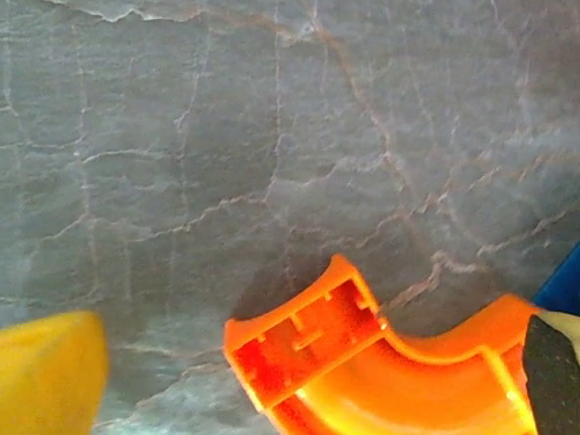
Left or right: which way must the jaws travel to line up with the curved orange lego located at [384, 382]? Horizontally, the curved orange lego located at [384, 382] is offset from the gripper to the right.
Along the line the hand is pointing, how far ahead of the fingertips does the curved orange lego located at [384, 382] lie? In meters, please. Projected onto the approach axis, the distance from the fingertips to the curved orange lego located at [384, 382] comes to 0.014 m.
